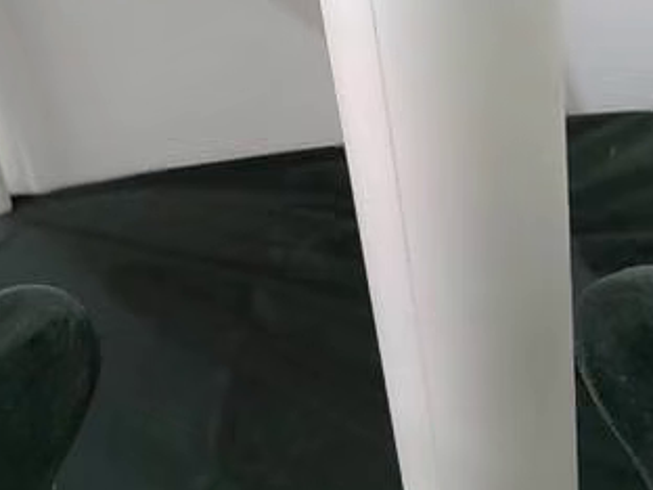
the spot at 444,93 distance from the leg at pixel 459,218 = 1.9 cm
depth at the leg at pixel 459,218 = 12.6 cm
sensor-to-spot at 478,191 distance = 12.5 cm
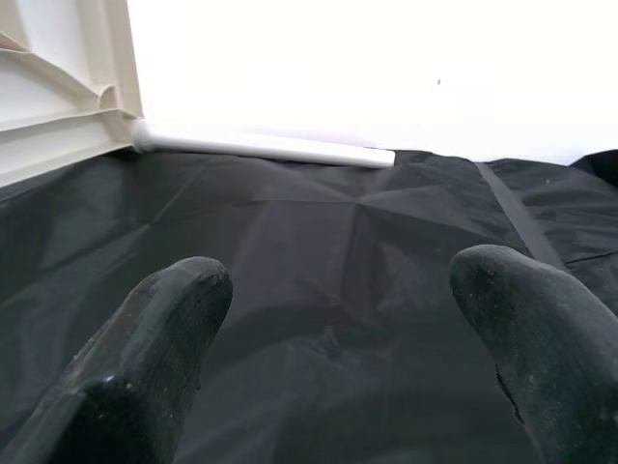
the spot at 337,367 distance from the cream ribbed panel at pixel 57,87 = 45.5 cm
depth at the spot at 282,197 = 36.6 cm
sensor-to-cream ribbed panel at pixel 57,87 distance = 45.2 cm
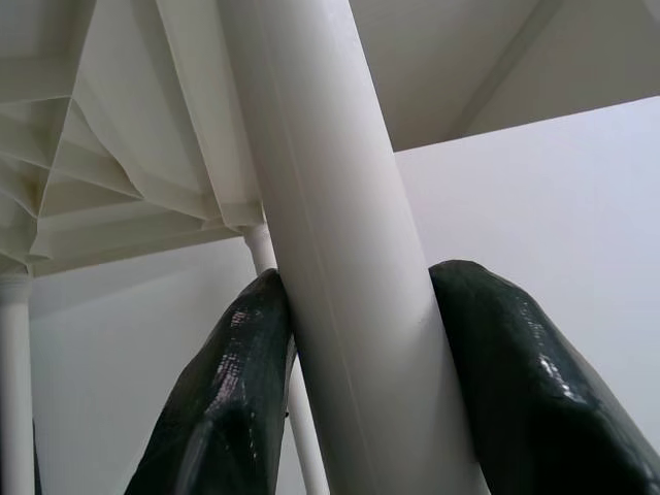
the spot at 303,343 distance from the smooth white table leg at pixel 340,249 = 2.0 cm
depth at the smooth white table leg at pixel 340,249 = 7.8 cm
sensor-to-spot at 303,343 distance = 8.1 cm
